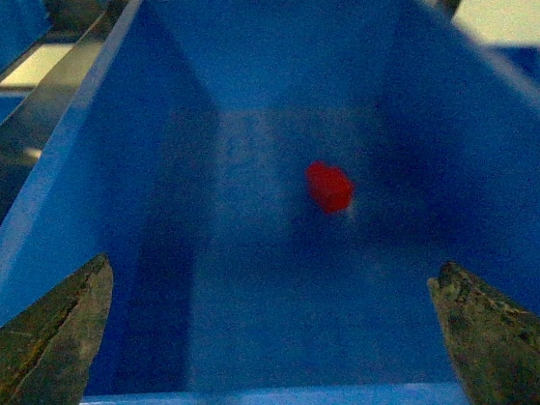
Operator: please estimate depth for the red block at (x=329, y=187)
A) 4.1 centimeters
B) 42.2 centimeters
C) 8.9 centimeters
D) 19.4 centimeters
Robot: B)
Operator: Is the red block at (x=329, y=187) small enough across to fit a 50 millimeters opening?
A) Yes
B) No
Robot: B)
